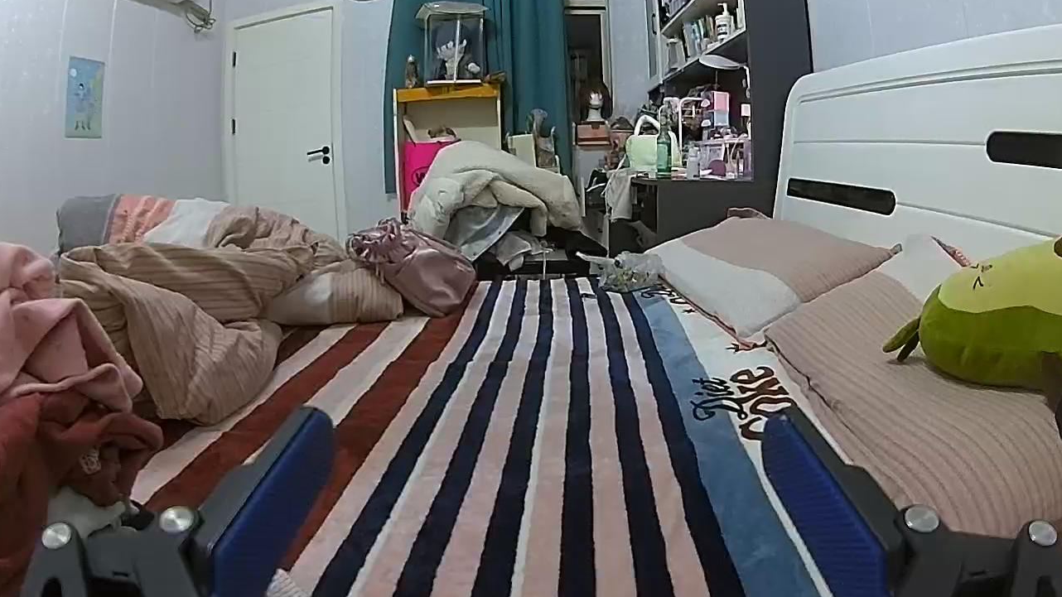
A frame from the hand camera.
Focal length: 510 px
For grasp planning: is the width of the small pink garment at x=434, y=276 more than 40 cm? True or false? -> false
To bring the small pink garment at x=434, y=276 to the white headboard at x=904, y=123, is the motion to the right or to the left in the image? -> right
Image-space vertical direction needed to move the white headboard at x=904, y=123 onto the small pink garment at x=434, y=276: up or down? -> down
